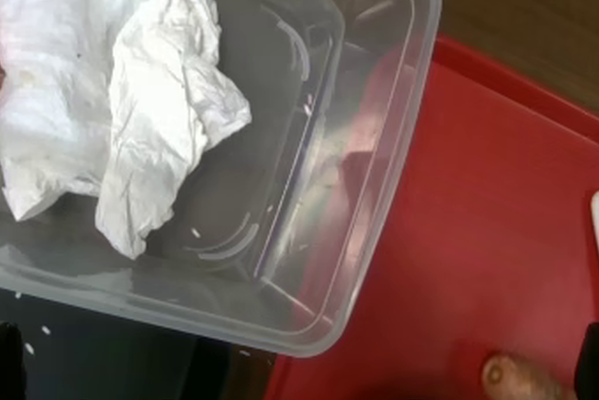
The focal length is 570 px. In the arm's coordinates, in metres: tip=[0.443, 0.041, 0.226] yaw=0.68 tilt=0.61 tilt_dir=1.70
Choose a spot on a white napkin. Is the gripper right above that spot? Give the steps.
White napkin: pixel (120, 103)
Where the gripper would land: (158, 232)
Gap right in the picture: about -0.023 m
Gap up in the picture: about 0.067 m
Picture right, in the arm's axes = (cos(yaw), sin(yaw)) = (cos(0.68), sin(0.68)) = (0.778, 0.629)
Picture up, in the arm's axes = (-sin(yaw), cos(yaw)) = (-0.629, 0.778)
Move = gap right * picture right + gap up * picture up = -0.023 * (0.778, 0.629) + 0.067 * (-0.629, 0.778) = (-0.060, 0.038) m
New position = tip + move = (0.443, 0.041) + (-0.060, 0.038) = (0.383, 0.079) m
Length of the move = sqrt((-0.060)^2 + 0.038^2) = 0.071 m
Lined up (within 0.02 m)? 0.071 >= 0.02, so no
